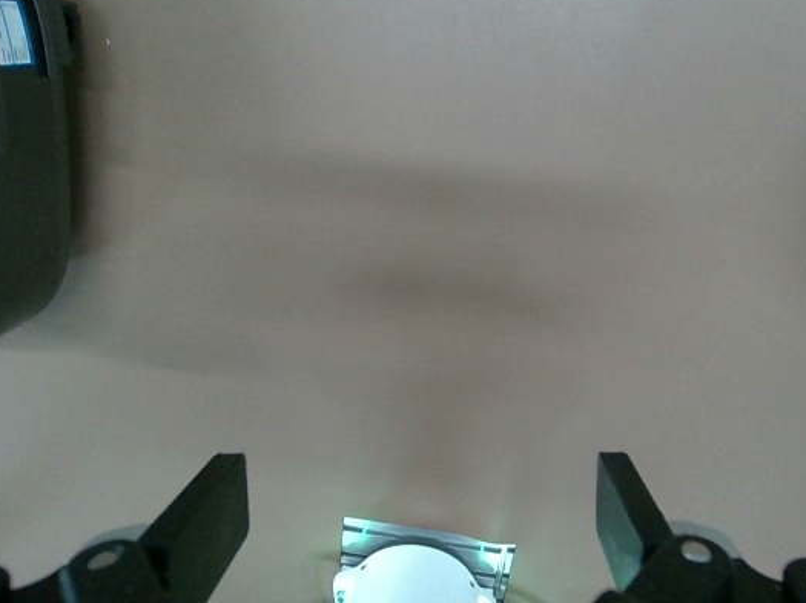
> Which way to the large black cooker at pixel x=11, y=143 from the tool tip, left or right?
Left, no doubt.
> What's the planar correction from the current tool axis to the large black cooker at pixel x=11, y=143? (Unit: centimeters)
It's 30.6 centimeters left and 10.9 centimeters up.
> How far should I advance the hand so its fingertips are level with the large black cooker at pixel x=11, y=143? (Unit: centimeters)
26.1 centimeters along the approach axis.
